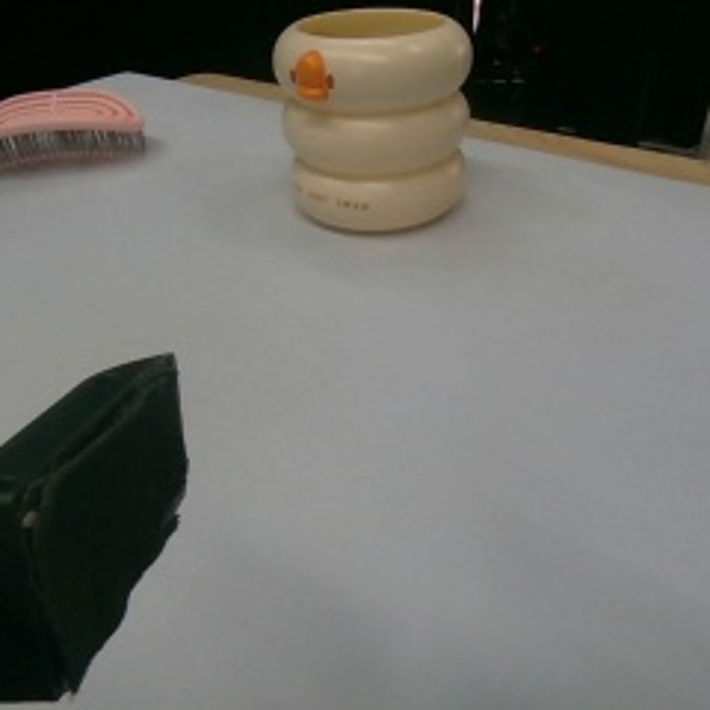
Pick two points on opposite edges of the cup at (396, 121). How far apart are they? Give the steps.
Real size ~ 9.7 cm
Edge pixels: (282, 121), (468, 121)
Apparent size = 468 - 282 = 186 px
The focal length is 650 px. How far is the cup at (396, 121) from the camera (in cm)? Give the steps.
Distance from the camera = focal length * real size / apparent size = 650 * 9.7 / 186 = 33.9 cm
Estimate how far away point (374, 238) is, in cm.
35.0
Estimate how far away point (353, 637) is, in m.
0.17
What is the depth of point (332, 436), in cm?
22.9
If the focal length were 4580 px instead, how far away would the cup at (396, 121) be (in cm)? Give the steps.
Distance from the camera = focal length * real size / apparent size = 4580 * 9.7 / 186 = 238.8 cm
